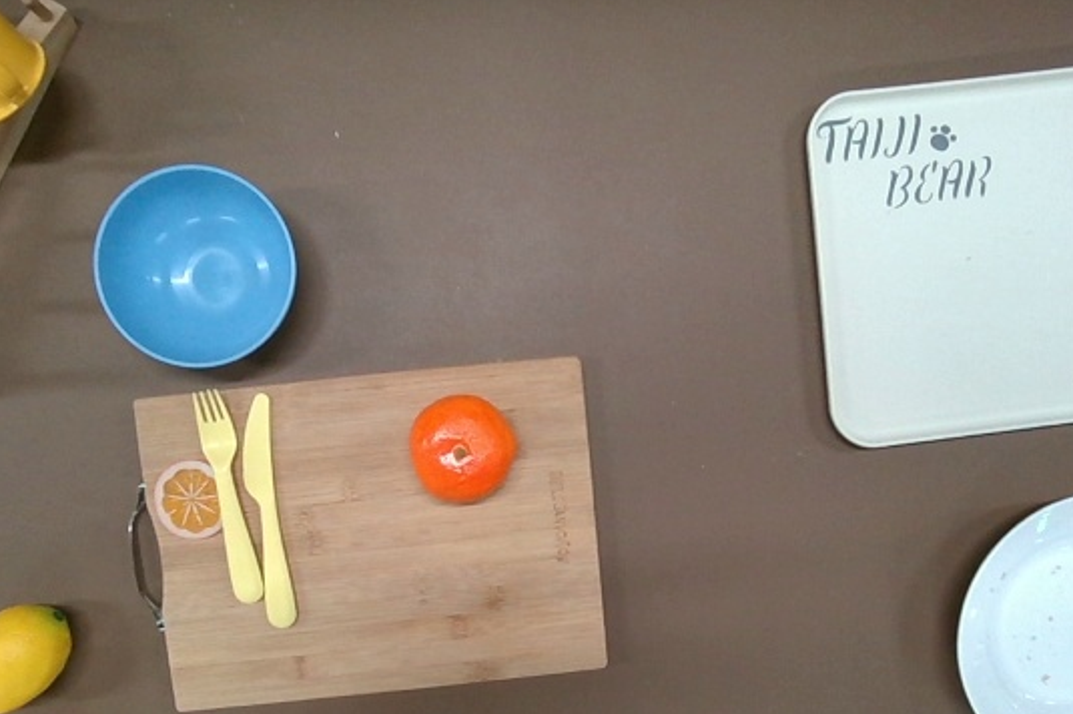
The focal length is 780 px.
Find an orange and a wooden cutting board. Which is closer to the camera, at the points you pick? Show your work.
Orange: pixel (462, 444), depth ~ 51.6 cm
Wooden cutting board: pixel (422, 590), depth ~ 58.1 cm
Compare the depths: 51.6 < 58.1
Closer to the camera: orange
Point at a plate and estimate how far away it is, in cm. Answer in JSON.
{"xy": [1051, 644], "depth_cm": 61.6}
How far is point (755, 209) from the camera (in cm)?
58.1
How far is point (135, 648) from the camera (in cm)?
58.7
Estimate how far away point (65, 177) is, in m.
0.558
